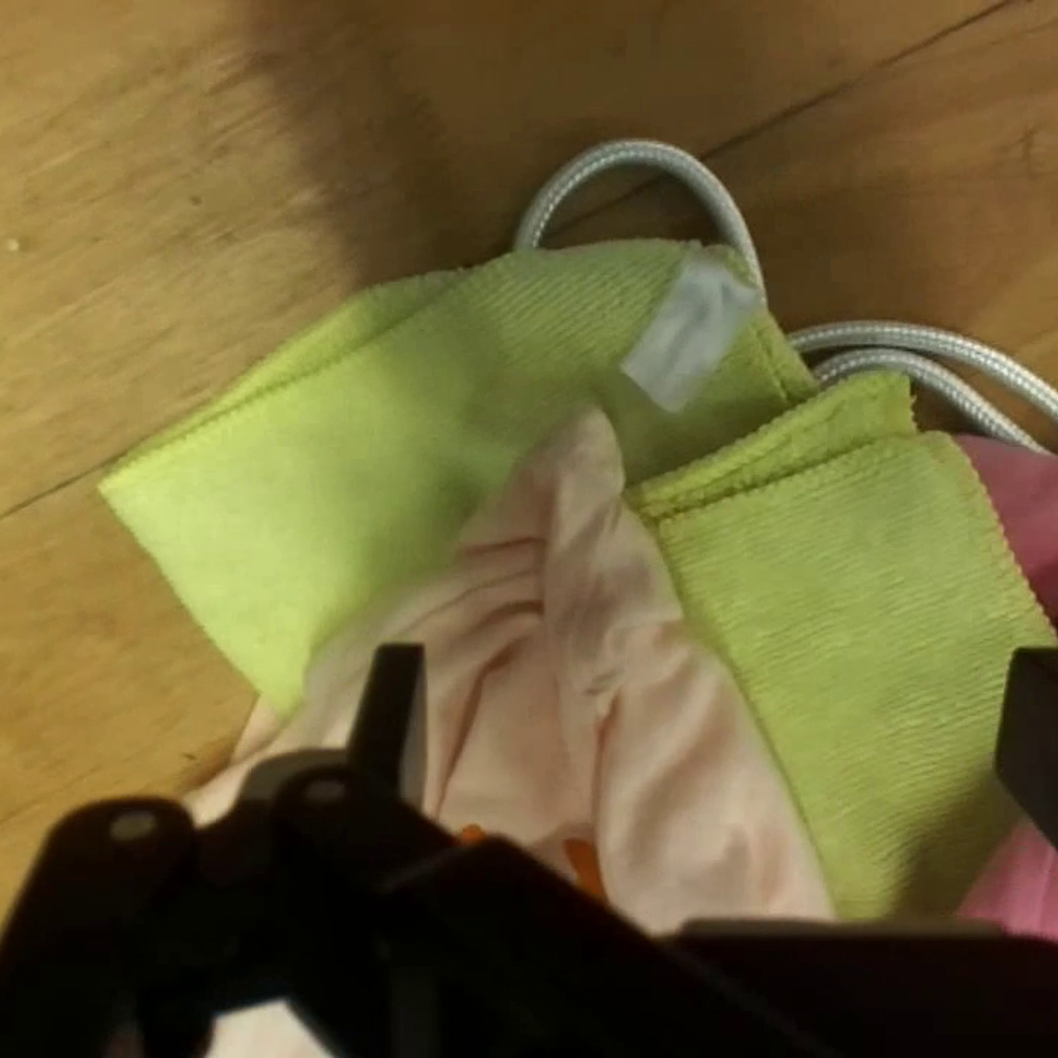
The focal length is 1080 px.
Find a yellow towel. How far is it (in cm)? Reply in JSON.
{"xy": [858, 600], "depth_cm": 23.1}
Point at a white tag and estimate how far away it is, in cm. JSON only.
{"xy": [709, 303], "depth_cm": 23.5}
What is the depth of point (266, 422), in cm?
26.2
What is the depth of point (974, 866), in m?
0.23
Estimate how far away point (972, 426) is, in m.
0.27
